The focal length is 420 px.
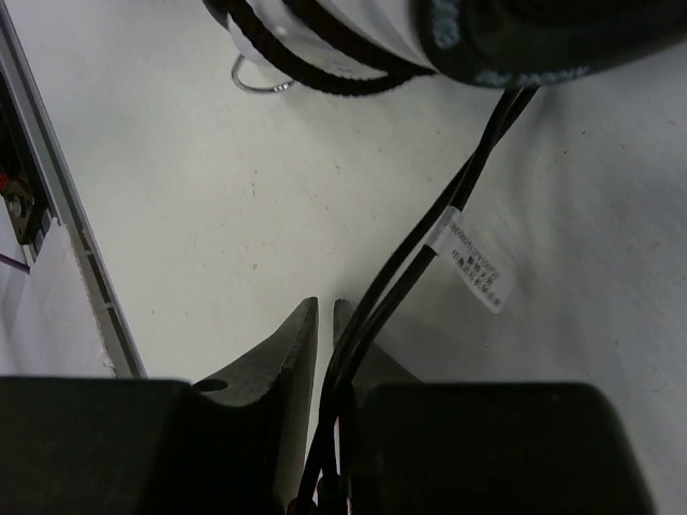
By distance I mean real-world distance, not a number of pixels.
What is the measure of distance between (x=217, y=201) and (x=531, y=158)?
142mm

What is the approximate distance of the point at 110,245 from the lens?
282mm

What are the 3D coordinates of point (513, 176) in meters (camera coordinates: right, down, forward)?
(0.046, -0.024, 0.114)

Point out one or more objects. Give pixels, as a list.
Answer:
- earcups [322, 39]
- cable [472, 182]

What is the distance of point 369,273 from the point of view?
14.8cm

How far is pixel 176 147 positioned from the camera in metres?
0.22

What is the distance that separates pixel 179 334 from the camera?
9.27 inches

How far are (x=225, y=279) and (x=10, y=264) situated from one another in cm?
34.0

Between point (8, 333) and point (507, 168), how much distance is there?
58.0 cm

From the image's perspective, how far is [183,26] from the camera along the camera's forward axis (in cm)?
20.4

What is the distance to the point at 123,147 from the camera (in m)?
0.26

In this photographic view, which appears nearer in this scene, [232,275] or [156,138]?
[232,275]

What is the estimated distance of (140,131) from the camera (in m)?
0.24

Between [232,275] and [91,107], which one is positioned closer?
[232,275]

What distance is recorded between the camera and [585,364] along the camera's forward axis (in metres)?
0.11

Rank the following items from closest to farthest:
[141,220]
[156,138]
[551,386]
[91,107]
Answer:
[551,386] < [156,138] < [141,220] < [91,107]

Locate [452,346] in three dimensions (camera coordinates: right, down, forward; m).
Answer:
(0.034, 0.026, 0.131)

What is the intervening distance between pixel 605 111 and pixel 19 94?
0.46m
